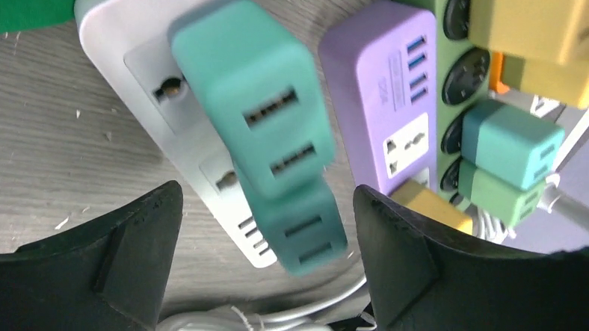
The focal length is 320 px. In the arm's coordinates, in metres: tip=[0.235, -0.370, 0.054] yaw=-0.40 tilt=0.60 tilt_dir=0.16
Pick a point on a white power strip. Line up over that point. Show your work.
White power strip: pixel (128, 9)
Where the gripper would land: (266, 192)
Error right in the picture ≈ -0.042 m
Error up in the picture ≈ 0.082 m
Picture right, in the arm's axes = (cos(yaw), sin(yaw)) = (cos(-0.40), sin(-0.40)) = (0.921, -0.389)
Picture up, in the arm's axes = (-sin(yaw), cos(yaw)) = (0.389, 0.921)
Move = error right · picture right + error up · picture up = -0.042 · (0.921, -0.389) + 0.082 · (0.389, 0.921) = (-0.007, 0.092) m
Goal = tip + move = (0.235, -0.370) + (-0.007, 0.092) = (0.228, -0.278) m
Length of the move = √((-0.007)² + 0.092²) = 0.092 m
Lined up already (within 0.02 m)? 0.092 ≥ 0.02, so no
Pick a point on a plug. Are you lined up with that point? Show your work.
Plug: pixel (376, 50)
Where the gripper would land: (266, 192)
Error right in the picture ≈ 0.058 m
Error up in the picture ≈ 0.057 m
Picture right, in the arm's axes = (cos(yaw), sin(yaw)) = (cos(-0.40), sin(-0.40)) = (0.921, -0.389)
Picture up, in the arm's axes = (-sin(yaw), cos(yaw)) = (0.389, 0.921)
Move = error right · picture right + error up · picture up = 0.058 · (0.921, -0.389) + 0.057 · (0.389, 0.921) = (0.076, 0.030) m
Goal = tip + move = (0.235, -0.370) + (0.076, 0.030) = (0.311, -0.340) m
Length of the move = √(0.076² + 0.030²) = 0.082 m
Lined up (within 0.02 m)? 0.082 ≥ 0.02, so no
